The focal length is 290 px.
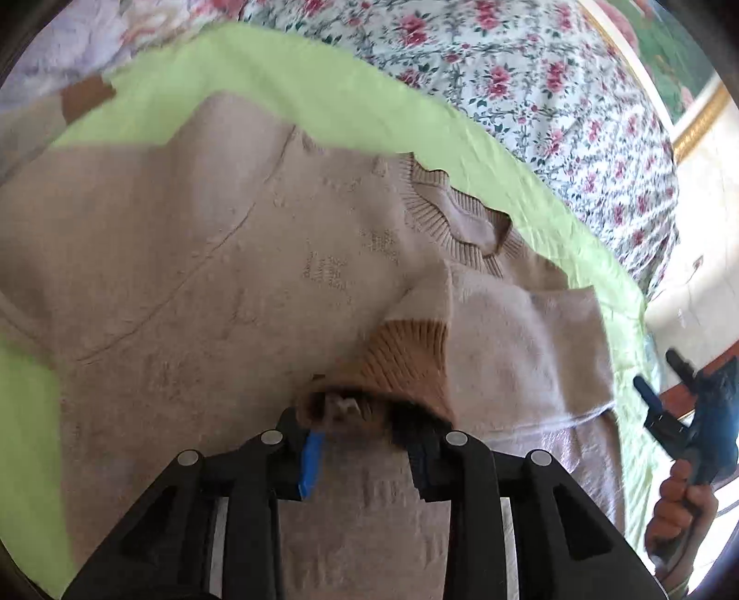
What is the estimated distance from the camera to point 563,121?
0.337 m

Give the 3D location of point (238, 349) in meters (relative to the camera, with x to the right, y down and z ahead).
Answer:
(-0.053, 0.020, 0.106)

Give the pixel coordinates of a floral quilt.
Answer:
(532, 83)

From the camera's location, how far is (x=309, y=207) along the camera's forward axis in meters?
0.168

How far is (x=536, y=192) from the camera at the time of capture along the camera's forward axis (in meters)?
0.399

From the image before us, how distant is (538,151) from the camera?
394mm

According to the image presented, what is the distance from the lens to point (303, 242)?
0.153 meters

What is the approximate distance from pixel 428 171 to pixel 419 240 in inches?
4.00

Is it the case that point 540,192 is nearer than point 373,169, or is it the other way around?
point 373,169

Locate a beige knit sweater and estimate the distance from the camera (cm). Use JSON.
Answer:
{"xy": [194, 278], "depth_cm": 10.7}

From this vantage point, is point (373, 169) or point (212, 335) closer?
point (212, 335)

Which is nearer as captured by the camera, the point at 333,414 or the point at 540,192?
the point at 333,414

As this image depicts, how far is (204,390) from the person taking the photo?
90mm

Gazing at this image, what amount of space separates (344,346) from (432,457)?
0.075 m

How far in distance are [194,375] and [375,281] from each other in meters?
0.112

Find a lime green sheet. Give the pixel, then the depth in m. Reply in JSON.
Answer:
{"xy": [296, 97], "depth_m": 0.225}

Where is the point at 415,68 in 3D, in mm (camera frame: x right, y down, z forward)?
(70, -345, 318)

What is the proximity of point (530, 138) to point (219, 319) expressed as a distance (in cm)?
52.6

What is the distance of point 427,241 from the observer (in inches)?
8.53

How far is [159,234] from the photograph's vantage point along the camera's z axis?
0.103 m
